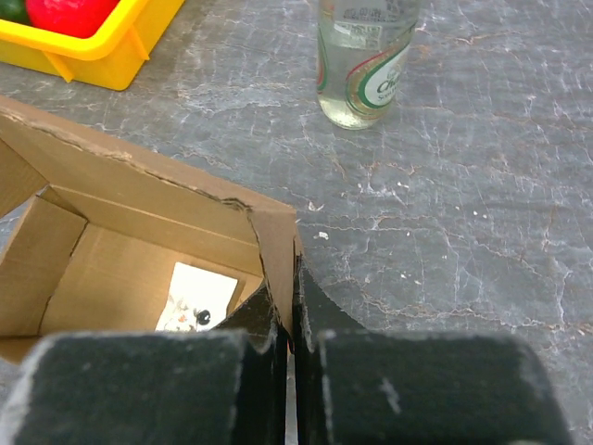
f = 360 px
Question: If you covered the right half of this photo with your hand, would most of the box @ (107, 59) still be visible?
Answer: yes

Question: Scanning the gripper right-to-left across the camera view, does it line up with the white card @ (200, 294) before or after crossing where it is now?
Answer: after

